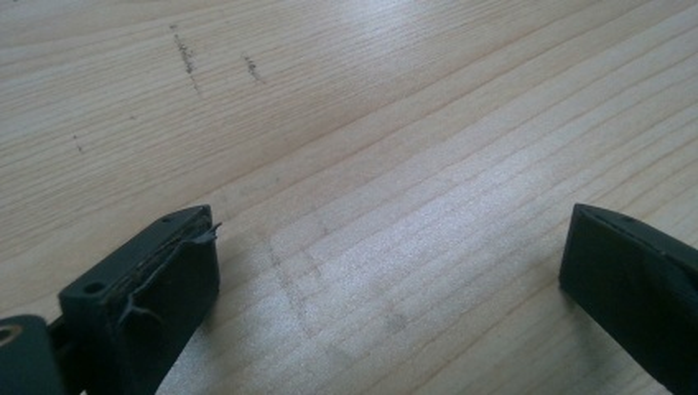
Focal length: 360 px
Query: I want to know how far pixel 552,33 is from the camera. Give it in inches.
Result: 5.5 in
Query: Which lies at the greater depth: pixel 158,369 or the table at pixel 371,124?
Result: The table at pixel 371,124
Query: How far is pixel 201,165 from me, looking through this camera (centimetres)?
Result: 11.4 cm
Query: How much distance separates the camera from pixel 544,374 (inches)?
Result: 3.4 in
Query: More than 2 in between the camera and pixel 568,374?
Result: Yes
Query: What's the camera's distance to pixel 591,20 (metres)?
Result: 0.143 m
